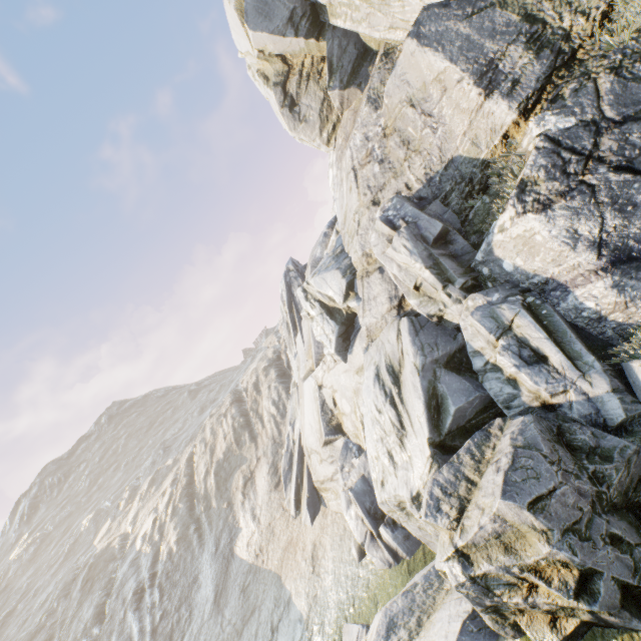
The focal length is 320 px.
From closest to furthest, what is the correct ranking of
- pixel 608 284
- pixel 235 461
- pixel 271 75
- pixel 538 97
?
pixel 608 284, pixel 538 97, pixel 271 75, pixel 235 461

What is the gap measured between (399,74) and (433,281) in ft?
24.3

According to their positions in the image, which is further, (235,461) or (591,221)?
(235,461)

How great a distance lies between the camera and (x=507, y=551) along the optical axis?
527 cm

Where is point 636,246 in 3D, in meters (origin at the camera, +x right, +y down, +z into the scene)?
(5.64, -1.31, 5.72)

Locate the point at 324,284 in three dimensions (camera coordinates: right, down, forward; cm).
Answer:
(17, -175, 1577)

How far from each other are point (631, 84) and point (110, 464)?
326ft

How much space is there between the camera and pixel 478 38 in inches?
329

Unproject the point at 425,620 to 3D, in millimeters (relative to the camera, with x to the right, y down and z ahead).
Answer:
(2641, 7568, 8086)

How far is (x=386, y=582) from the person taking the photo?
426 inches

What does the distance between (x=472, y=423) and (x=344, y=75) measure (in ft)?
48.1

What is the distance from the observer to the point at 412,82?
10.2 m

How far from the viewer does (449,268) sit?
8.63 m

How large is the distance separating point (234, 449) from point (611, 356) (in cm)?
3275

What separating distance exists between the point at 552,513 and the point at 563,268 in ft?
15.4

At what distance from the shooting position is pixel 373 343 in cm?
1302

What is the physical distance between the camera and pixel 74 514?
6500cm

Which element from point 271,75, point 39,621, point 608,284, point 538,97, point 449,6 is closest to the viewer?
point 608,284

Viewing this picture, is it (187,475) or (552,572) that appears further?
(187,475)

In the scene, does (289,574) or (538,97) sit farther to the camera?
(289,574)

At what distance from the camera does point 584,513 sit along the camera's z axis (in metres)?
4.73

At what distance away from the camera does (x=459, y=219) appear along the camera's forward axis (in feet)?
30.7

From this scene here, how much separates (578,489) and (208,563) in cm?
2779
